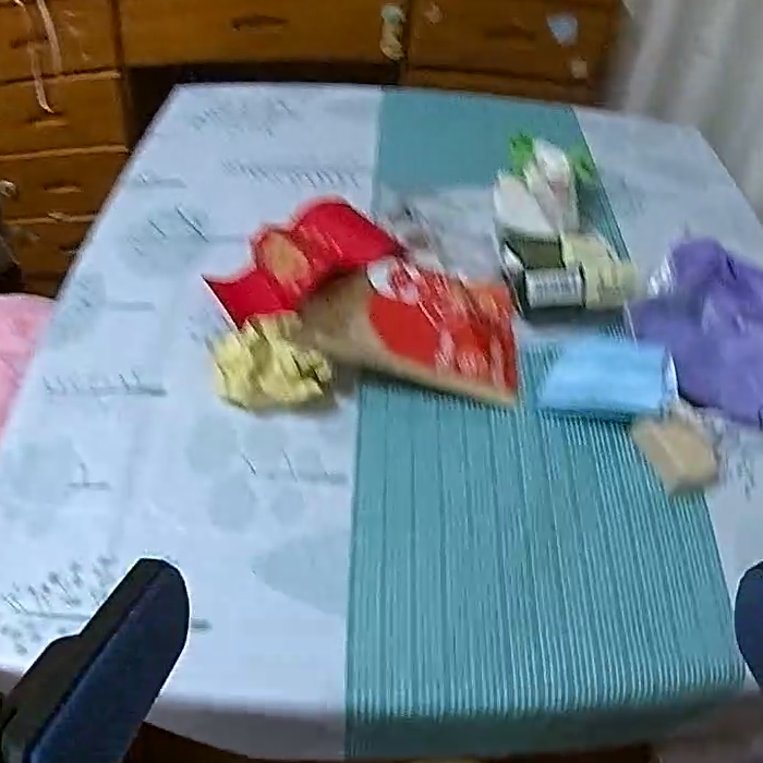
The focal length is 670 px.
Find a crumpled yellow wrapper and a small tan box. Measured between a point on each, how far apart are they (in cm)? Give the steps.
Crumpled yellow wrapper: pixel (267, 368), depth ≈ 41.3 cm
Small tan box: pixel (681, 456), depth ≈ 41.6 cm
Gap across the image ≈ 27.1 cm
Depth gap = 41.6 - 41.3 = 0.3 cm
Distance = sqrt(gap across the image^2 + depth gap^2) = sqrt(27.1^2 + 0.3^2) = 27.1 cm
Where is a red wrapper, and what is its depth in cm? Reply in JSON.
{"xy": [305, 270], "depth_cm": 46.1}
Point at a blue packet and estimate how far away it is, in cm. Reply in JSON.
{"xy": [605, 379], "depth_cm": 44.8}
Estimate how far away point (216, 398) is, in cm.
43.1
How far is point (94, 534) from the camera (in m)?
0.352
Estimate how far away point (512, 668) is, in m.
0.341
